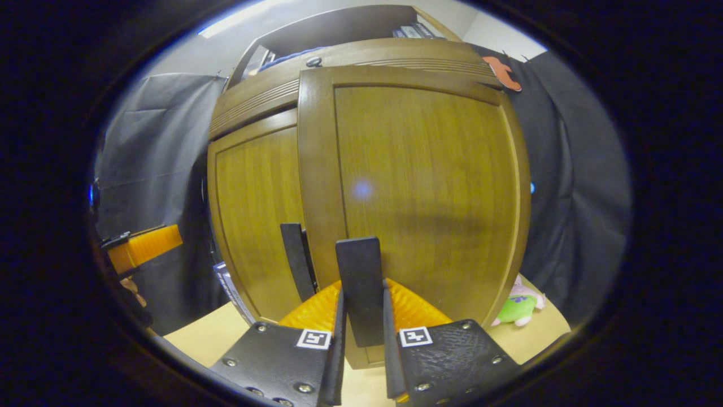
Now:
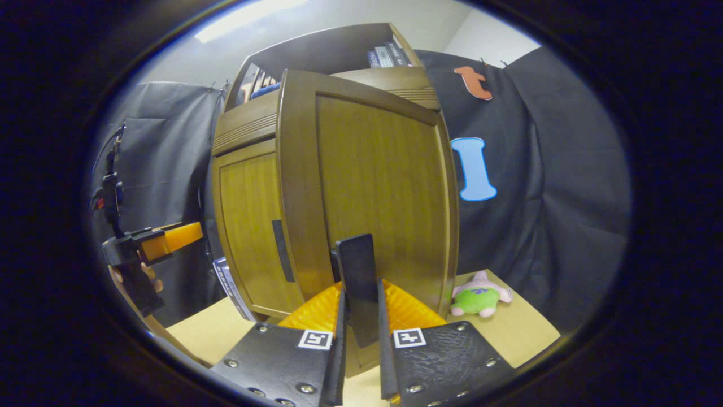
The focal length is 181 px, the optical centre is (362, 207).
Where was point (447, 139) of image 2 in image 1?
[515, 121]
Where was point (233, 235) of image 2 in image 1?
[232, 238]
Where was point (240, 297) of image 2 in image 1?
[244, 304]
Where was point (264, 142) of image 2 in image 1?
[268, 119]
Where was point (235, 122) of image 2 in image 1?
[235, 99]
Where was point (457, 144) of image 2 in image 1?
hidden
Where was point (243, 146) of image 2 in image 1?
[244, 125]
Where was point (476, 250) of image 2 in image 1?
hidden
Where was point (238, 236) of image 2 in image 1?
[238, 239]
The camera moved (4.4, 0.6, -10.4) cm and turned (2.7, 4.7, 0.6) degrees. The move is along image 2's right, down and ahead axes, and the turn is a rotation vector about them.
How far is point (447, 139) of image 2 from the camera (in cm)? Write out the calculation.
In image 1: (515, 121)
Lens distortion: too large to triangulate
Depth ≈ 29.7 cm
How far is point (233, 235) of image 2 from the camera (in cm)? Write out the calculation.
In image 1: (232, 238)
Lens distortion: too large to triangulate
Depth ≈ 36.8 cm
